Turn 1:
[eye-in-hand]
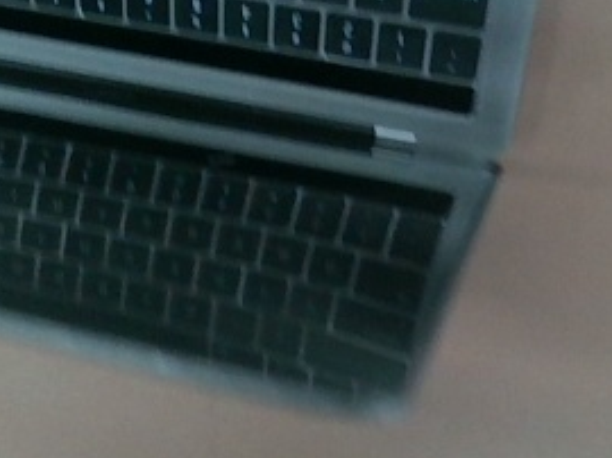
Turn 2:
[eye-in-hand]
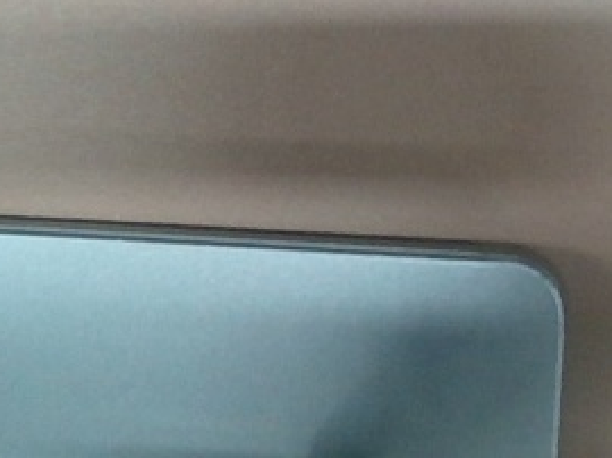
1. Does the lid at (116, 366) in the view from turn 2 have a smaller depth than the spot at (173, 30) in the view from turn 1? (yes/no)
yes
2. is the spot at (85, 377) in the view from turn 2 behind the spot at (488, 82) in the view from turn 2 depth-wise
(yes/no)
yes
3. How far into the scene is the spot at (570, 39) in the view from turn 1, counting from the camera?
about 28.7cm
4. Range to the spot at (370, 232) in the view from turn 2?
about 15.8cm
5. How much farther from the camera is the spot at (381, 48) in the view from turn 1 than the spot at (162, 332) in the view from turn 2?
13.4cm
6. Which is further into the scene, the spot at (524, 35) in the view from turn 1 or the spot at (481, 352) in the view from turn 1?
the spot at (481, 352) in the view from turn 1
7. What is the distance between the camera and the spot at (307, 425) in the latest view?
about 16.2cm
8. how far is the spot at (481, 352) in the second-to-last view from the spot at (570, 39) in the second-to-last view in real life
about 13.3cm
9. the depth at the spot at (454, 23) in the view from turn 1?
about 28.7cm
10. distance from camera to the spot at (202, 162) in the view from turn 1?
about 33.8cm
